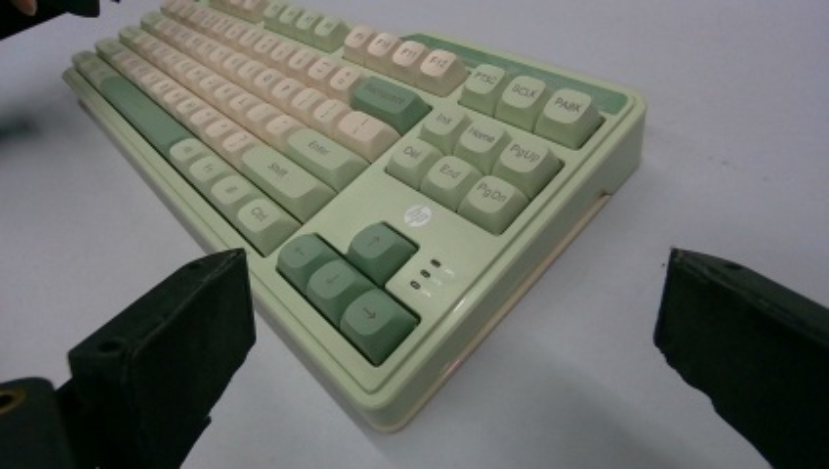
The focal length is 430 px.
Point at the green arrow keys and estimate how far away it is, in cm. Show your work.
Location: (352, 280)
Endpoints: (323, 315), (400, 235)
Apparent span = sqrt((400 - 323)^2 + (315 - 235)^2) = 111 px
Actual span: about 3.6 cm
Depth = focal length * actual span / apparent span = 430 * 3.6 / 111 = 13.9 cm
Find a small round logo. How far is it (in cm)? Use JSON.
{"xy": [419, 213], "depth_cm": 15.2}
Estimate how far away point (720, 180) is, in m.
0.168
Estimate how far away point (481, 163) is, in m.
0.154
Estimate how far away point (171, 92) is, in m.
0.240
